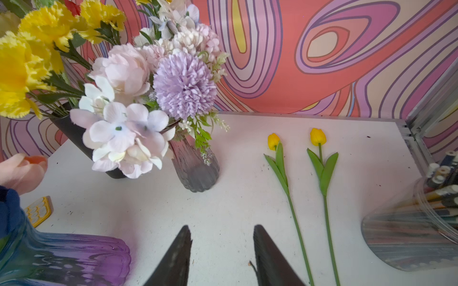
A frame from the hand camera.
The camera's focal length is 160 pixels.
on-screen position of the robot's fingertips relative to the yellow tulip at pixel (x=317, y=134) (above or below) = below
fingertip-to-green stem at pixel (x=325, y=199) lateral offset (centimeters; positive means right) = 21.8
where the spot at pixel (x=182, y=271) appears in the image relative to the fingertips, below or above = below
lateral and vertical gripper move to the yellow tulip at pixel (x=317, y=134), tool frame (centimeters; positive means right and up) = [24.8, -8.1]
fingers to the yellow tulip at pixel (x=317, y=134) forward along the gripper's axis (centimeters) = 32.3
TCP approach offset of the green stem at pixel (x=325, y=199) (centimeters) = 19.2
